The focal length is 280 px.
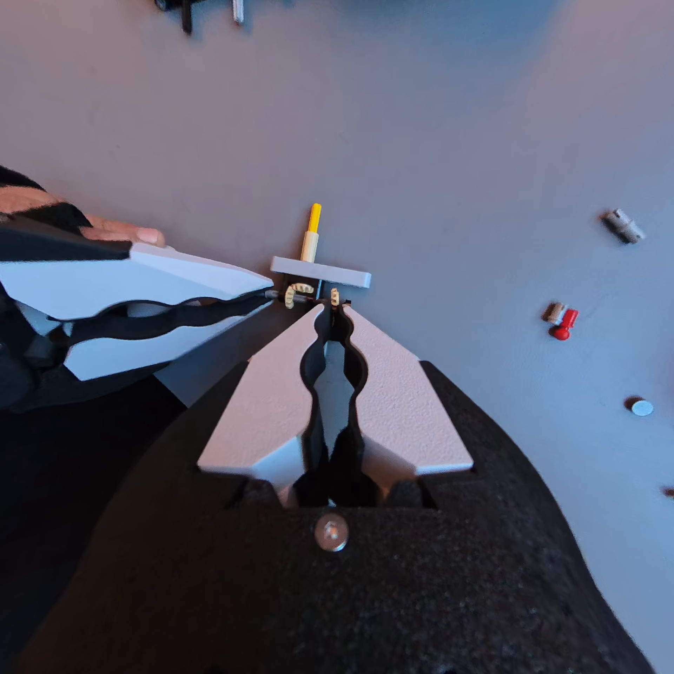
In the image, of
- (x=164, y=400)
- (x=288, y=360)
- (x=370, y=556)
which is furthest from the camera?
(x=164, y=400)

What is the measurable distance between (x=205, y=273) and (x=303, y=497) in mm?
151

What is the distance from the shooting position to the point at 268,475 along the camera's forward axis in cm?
6.5

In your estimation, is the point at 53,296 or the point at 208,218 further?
the point at 208,218

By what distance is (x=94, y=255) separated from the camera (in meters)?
0.108

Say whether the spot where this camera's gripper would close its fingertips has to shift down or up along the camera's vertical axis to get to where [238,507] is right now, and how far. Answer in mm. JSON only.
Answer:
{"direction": "down", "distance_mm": 50}

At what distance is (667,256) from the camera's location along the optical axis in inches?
4.72

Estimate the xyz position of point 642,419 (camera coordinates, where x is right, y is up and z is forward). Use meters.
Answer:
(0.144, -0.039, 0.133)

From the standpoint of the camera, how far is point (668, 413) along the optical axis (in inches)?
5.11

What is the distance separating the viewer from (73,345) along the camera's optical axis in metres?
0.126

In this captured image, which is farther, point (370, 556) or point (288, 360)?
point (288, 360)

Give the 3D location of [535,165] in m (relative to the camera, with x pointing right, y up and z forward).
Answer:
(0.089, 0.077, 0.127)

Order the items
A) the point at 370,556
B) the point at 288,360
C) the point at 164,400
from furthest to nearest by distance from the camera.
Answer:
the point at 164,400 → the point at 288,360 → the point at 370,556

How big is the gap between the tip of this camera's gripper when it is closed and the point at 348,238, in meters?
0.040

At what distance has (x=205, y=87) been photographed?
0.162 metres

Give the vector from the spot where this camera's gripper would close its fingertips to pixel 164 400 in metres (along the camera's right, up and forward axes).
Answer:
(-0.132, -0.064, 0.065)

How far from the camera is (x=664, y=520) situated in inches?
5.44

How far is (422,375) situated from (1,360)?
0.166 meters

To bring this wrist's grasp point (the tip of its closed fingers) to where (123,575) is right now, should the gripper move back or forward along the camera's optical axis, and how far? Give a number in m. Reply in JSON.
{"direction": "back", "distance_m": 0.105}

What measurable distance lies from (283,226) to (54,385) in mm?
139

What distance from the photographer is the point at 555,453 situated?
147mm

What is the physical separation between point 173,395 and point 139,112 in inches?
7.50

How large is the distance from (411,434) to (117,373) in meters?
0.149

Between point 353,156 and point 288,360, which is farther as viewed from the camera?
point 353,156

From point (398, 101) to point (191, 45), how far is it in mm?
126

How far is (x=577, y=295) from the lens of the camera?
131 mm

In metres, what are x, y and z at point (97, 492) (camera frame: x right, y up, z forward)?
(-0.151, -0.098, 0.178)
